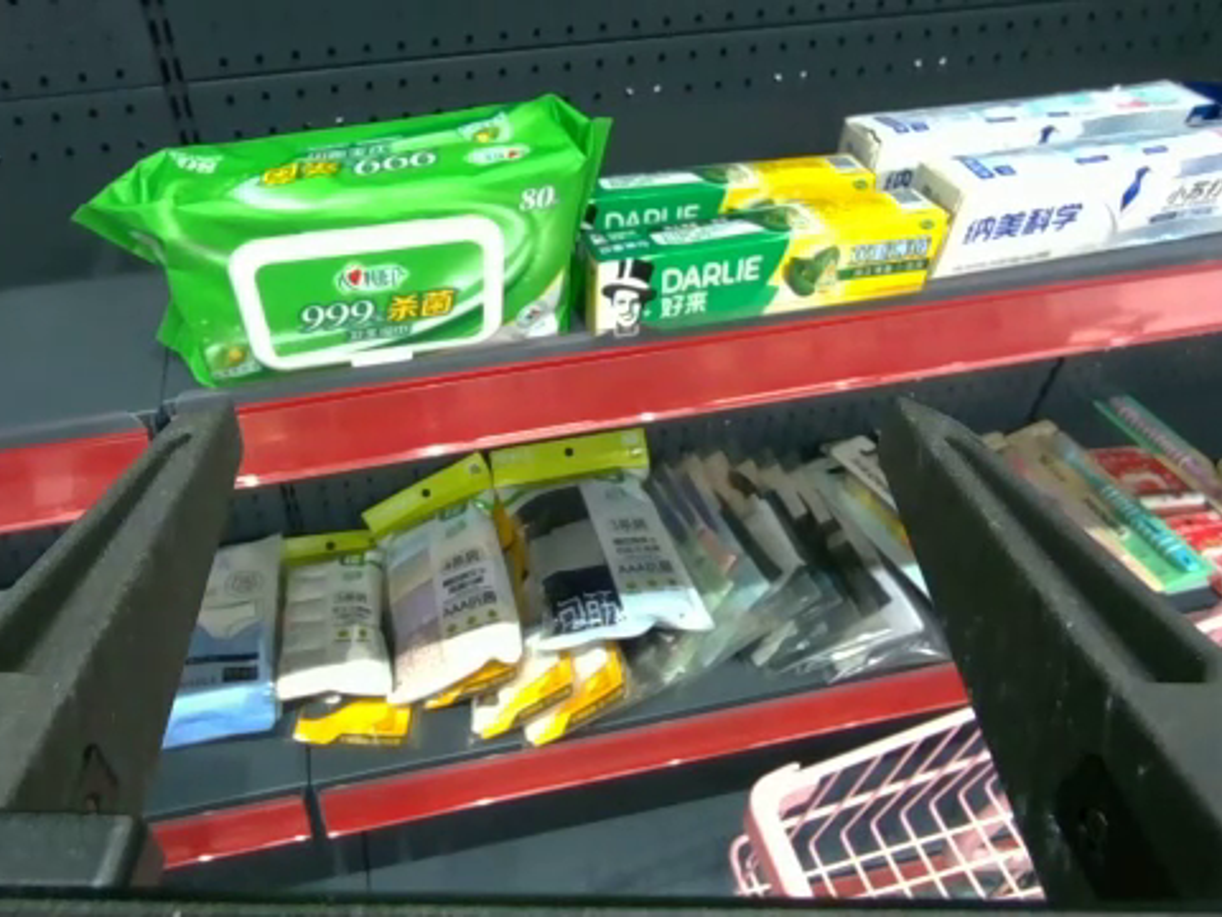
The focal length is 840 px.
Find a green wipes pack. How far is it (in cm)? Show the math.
Location: (360, 243)
Opposite edges: (335, 129), (368, 363)
Span in pixels = √((368 − 335)² + (363 − 129)²) = 236 px
Actual span ≈ 10.7 cm
Depth = focal length × actual span / span in pixels = 840 × 10.7 / 236 = 38.1 cm
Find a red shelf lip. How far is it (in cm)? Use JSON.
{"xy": [831, 352], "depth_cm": 46.3}
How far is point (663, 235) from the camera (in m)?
0.42
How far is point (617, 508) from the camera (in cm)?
88.6
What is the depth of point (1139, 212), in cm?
47.1
